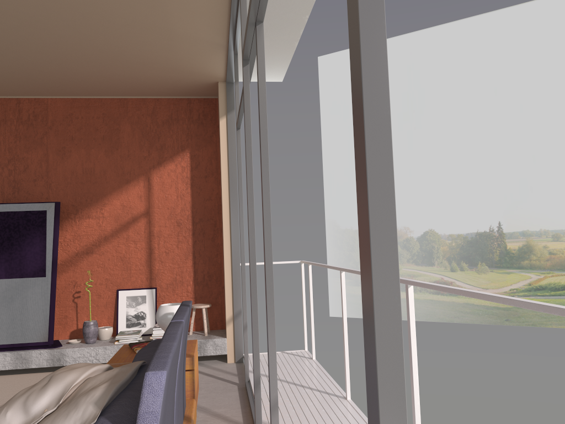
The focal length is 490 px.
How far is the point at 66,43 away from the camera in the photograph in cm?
440

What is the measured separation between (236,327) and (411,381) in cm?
317

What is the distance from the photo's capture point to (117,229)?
19.3ft

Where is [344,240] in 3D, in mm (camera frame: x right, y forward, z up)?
(2933, 23120, -1343)

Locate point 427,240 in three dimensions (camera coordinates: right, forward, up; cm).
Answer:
(626, 2107, -125)

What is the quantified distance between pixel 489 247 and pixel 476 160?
358 cm

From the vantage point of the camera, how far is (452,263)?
2051 centimetres

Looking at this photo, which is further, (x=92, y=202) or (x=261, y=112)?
(x=92, y=202)

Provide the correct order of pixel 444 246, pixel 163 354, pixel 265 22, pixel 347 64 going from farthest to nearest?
pixel 347 64 > pixel 444 246 > pixel 265 22 > pixel 163 354

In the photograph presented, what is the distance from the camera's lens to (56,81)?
5.38 m

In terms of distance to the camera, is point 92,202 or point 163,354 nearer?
point 163,354

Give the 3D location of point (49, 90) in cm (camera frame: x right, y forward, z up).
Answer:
(-270, 567, 140)

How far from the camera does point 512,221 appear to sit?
19.4 metres

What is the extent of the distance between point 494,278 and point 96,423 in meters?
20.3

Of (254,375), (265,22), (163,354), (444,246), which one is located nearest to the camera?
(163,354)

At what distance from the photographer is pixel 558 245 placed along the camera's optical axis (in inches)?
729

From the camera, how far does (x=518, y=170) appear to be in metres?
19.3

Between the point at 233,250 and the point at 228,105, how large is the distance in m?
1.65

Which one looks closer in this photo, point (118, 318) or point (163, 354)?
point (163, 354)

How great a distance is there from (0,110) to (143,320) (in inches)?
118

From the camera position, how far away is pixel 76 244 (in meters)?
5.81

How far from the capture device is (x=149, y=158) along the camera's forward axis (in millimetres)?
5985

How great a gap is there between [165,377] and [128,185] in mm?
4801
